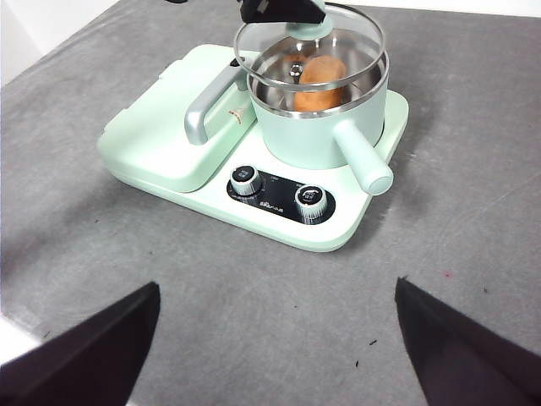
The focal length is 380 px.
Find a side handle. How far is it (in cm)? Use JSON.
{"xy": [374, 175], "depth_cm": 34.5}
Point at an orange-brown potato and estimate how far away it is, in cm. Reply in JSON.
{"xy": [325, 68], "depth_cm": 41.2}
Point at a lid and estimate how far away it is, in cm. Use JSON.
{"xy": [282, 67], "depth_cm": 41.8}
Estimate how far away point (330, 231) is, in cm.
39.3
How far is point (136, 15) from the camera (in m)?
0.920
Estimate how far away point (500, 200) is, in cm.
44.3
